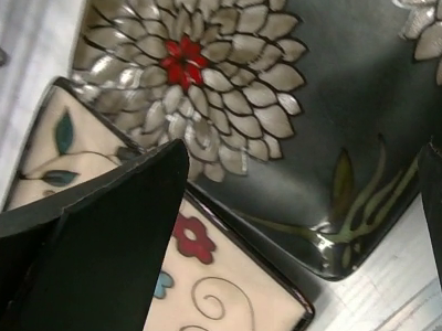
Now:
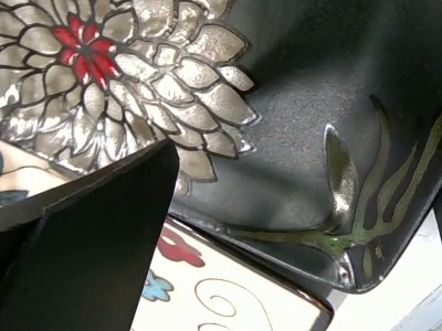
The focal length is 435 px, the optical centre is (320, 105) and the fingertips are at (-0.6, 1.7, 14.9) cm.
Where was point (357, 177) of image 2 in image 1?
[354, 189]
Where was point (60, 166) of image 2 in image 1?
[128, 138]
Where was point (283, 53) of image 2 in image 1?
[327, 93]
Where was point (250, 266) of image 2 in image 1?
[256, 259]
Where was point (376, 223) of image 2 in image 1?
[360, 225]
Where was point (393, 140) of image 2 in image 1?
[387, 166]
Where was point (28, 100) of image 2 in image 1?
[123, 86]
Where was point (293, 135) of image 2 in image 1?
[316, 152]
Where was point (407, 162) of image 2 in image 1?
[393, 181]
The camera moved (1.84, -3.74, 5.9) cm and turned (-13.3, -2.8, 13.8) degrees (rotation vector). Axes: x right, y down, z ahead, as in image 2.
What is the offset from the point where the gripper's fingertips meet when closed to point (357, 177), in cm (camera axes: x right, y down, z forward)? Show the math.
Match in image 1: (354, 189)
Lens distortion: small
Corrected for the turn = (354, 189) rotated by (13.3, 2.8, -13.8) degrees = (382, 75)
Parallax in y = 75 − 177 = -102 px
Pixels from centre = 75 − 105 = -30 px
Depth = (focal length × move down − pixels from centre × move ahead) ÷ parallax = (435 × (-3.74) − (-30) × 5.9) ÷ (-102) = (-1626.9 − (-177)) ÷ (-102) = -1449.9 ÷ (-102) = 14.2 cm
Right of the camera = (x − centre x) × depth ÷ focal length = (357 − 320) × 14.2 ÷ 435 = 1.2 cm
Down from the camera = (y − centre y) × depth ÷ focal length = (177 − 105) × 14.2 ÷ 435 = 2.4 cm
From the fingertips = (right, down, depth) − fingertips = (1.2, 2.4, 14.2) − (-0.6, 1.7, 14.9) = (1.8, 0.7, -0.7) cm
Would the fingertips close on that exact spot? yes
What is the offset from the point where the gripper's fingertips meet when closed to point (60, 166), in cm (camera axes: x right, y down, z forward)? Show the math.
Match in image 1: (128, 138)
Lens distortion: small
Corrected for the turn = (128, 138) rotated by (13.3, 2.8, -13.8) degrees = (154, 79)
Parallax in x = 154 − 60 = 94 px
Pixels from centre = 154 − 320 = -166 px
Depth = (focal length × move right − pixels from centre × move ahead) ÷ parallax = (435 × 1.84 − (-166) × 5.9) ÷ 94 = (800.4 − (-979.4)) ÷ 94 = 1779.8 ÷ 94 = 18.9 cm
Right of the camera ≈ -11.5 cm
Down from the camera ≈ 2.7 cm
From the fingertips = (right, down, depth) − fingertips = (-11.5, 2.7, 18.9) − (-0.6, 1.7, 14.9) = (-10.9, 1.0, 4.0) cm
Would the fingertips close on that exact spot? no
